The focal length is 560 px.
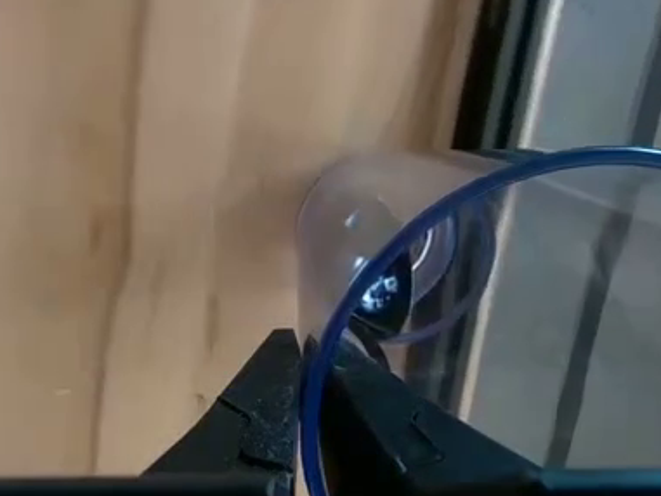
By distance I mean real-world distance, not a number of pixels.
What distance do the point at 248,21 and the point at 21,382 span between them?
15.7cm

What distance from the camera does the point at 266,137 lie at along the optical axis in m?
0.22

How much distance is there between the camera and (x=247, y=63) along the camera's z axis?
211 mm

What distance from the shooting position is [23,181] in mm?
182

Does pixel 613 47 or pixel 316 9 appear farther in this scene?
pixel 613 47

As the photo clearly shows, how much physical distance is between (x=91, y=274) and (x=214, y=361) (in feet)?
0.19

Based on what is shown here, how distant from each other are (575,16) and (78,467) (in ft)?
0.92

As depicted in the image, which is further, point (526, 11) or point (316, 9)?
point (526, 11)

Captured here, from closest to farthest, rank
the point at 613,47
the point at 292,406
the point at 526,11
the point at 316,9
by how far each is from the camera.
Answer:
1. the point at 292,406
2. the point at 316,9
3. the point at 526,11
4. the point at 613,47

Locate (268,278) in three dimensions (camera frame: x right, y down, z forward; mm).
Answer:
(-26, 12, 225)

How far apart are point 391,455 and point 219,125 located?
0.17 meters

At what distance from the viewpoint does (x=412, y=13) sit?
238 millimetres

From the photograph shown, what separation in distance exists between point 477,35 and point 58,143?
178mm

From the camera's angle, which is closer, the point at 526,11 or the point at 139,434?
the point at 139,434

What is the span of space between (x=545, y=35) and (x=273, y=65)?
12.0cm

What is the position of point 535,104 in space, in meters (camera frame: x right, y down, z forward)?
(0.087, -0.061, 0.256)

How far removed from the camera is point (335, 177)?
229mm

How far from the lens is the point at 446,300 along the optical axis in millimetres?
249

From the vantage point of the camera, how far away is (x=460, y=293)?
9.94 inches

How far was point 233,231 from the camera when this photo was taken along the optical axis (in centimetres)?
21.7

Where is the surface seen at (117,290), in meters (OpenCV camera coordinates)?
(-0.079, 0.016, 0.200)

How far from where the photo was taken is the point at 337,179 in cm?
22.8

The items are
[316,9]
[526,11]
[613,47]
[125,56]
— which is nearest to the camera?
[125,56]
